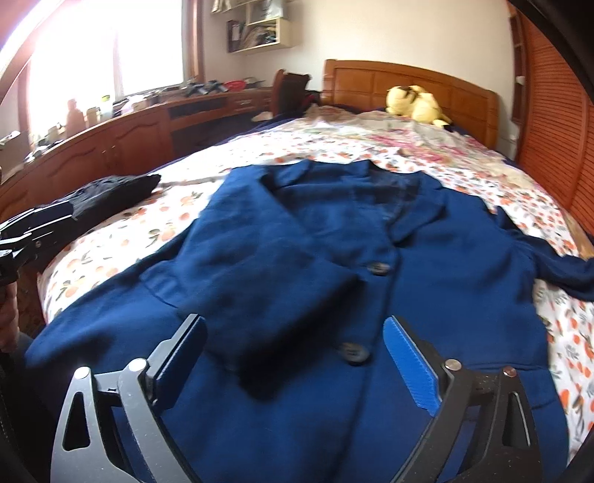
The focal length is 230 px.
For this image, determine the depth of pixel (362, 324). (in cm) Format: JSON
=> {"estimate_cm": 18}
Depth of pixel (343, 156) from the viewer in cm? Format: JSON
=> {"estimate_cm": 57}
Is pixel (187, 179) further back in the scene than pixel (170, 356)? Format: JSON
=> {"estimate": true}
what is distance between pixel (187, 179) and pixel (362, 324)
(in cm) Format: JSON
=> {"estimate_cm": 49}
